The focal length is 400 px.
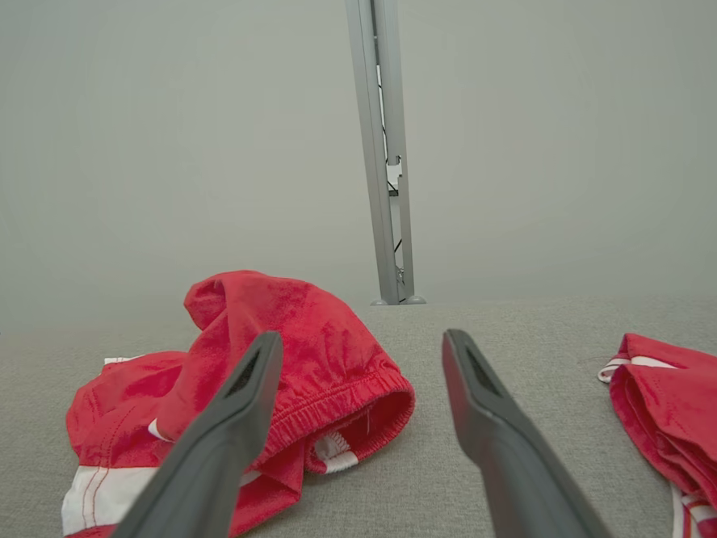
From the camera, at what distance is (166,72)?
0.671 m

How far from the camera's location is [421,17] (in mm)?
601

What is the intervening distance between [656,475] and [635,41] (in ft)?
1.990

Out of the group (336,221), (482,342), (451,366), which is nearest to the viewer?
(451,366)

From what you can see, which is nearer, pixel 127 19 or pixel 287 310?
pixel 287 310

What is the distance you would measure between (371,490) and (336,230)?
0.553 metres

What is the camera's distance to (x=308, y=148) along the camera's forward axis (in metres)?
0.692

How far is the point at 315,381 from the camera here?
220 mm

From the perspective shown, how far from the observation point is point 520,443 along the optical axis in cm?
7.2

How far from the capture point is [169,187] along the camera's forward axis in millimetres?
748

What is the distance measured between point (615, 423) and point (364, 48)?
23.63 inches

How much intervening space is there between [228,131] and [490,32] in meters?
0.450

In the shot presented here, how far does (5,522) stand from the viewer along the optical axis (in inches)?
9.22

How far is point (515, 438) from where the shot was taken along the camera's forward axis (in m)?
0.073

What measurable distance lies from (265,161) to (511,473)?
70.6 centimetres

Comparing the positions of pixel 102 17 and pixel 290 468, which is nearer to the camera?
pixel 290 468

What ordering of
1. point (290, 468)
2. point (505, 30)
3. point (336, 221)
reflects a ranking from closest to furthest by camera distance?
point (290, 468) → point (505, 30) → point (336, 221)

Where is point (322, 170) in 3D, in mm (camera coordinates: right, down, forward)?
(-65, -172, 703)

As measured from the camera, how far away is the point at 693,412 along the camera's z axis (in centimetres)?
22.2

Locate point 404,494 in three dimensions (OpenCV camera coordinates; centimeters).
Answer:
(2.5, 12.7, 22.1)

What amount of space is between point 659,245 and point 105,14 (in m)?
0.998

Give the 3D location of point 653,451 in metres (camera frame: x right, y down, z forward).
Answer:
(0.170, 0.105, 0.226)
